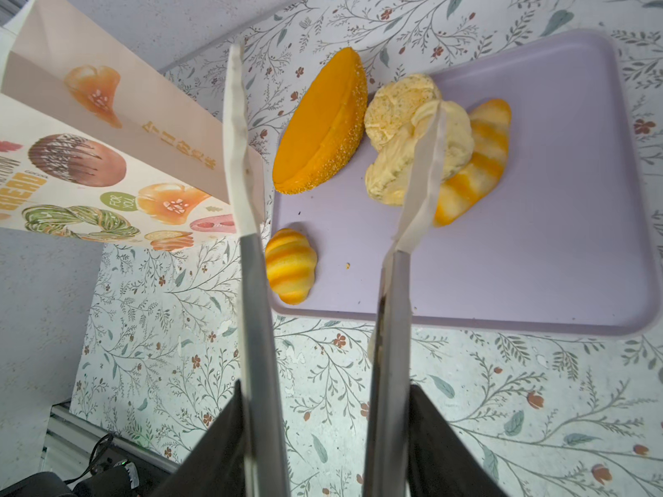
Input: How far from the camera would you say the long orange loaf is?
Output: 0.317 metres.
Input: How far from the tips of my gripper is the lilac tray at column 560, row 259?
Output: 0.258 metres.
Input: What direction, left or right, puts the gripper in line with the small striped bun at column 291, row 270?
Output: Left.
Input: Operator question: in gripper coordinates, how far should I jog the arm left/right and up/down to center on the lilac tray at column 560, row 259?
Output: 0.206 metres to the right; 0.037 metres down.
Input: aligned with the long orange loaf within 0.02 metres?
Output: No.
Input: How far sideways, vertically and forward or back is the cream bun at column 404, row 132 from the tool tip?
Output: 0.068 metres to the right; 0.057 metres up; 0.201 metres forward.
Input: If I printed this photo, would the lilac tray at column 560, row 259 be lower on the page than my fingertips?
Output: No.
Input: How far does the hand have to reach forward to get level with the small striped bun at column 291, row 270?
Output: 0.217 metres.
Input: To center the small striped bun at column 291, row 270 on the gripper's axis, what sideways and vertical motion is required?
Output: 0.044 metres to the left; 0.088 metres down.
